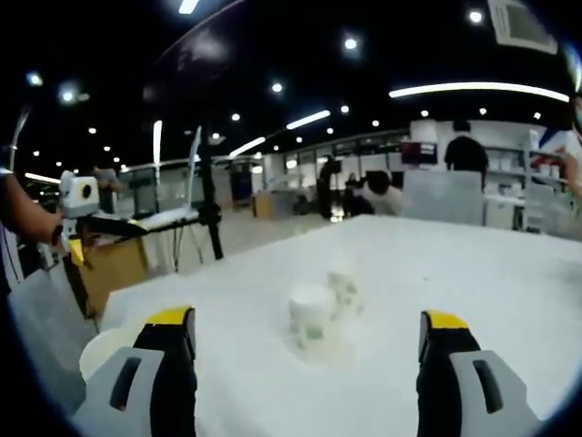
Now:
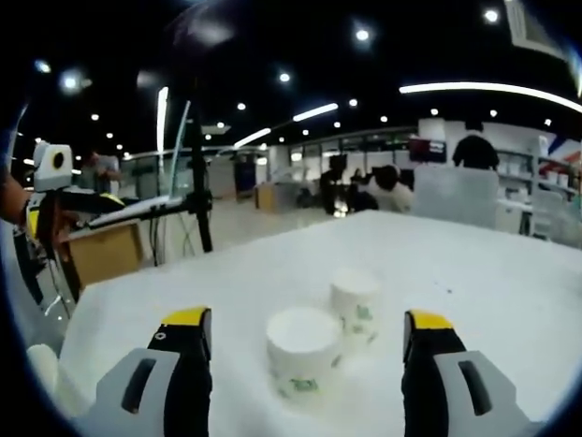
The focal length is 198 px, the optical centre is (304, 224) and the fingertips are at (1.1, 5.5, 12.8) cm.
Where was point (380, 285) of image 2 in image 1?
[373, 283]
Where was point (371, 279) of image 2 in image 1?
[365, 277]
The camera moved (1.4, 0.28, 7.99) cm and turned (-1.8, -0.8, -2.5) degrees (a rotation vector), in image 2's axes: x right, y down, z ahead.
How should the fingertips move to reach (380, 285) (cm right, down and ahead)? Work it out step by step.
Same point in image 1: (373, 283)
Lens distortion: small
Without the rotation = (373, 283) rotated by (1.8, 0.8, 2.5) degrees = (373, 280)
Disparity in x = 373 - 380 = -7 px, too small to triangulate
Estimated depth ≈ 16.6 cm
Right of the camera ≈ 6.9 cm
Down from the camera ≈ 5.6 cm
Offset = (right, down, depth) - fingertips = (6.9, 5.6, 16.6) - (1.1, 5.5, 12.8) = (5.8, 0.1, 3.8) cm
Between the fingers? no
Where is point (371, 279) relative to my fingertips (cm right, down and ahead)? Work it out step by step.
Same point in image 1: (365, 277)
Lens distortion: small
Without the rotation = (365, 277) rotated by (1.8, 0.8, 2.5) degrees = (365, 273)
Disparity in x = 365 - 371 = -6 px, too small to triangulate
Estimated depth ≈ 17.8 cm
Right of the camera ≈ 6.5 cm
Down from the camera ≈ 5.3 cm
Offset = (right, down, depth) - fingertips = (6.5, 5.3, 17.8) - (1.1, 5.5, 12.8) = (5.4, -0.2, 5.0) cm
Between the fingers? no
